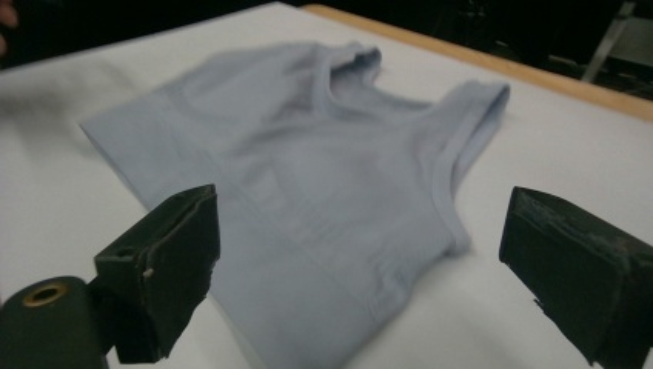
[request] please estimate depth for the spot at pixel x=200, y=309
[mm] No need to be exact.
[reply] 194 millimetres
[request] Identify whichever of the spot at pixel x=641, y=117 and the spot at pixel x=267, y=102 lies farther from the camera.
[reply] The spot at pixel x=641, y=117
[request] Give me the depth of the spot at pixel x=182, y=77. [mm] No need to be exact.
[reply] 332 millimetres
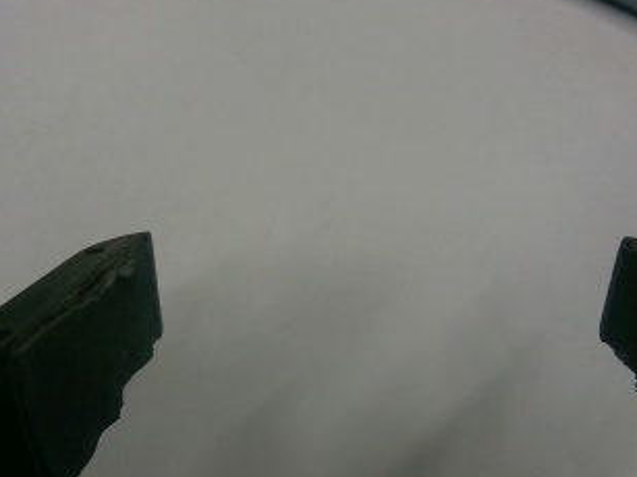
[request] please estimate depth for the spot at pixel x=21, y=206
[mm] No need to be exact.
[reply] 166 millimetres
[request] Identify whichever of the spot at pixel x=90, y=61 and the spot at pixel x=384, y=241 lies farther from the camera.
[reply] The spot at pixel x=90, y=61
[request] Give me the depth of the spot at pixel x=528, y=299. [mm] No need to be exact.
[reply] 148 millimetres
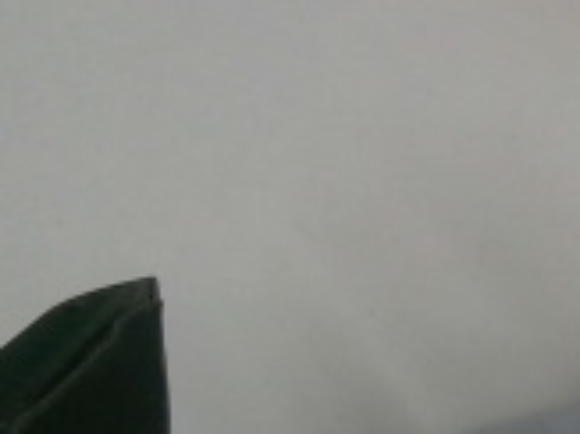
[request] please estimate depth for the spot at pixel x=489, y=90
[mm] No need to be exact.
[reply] 242 millimetres
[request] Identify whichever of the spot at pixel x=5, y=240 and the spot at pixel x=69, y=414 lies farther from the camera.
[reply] The spot at pixel x=5, y=240
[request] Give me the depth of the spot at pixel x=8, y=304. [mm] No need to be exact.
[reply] 215 millimetres
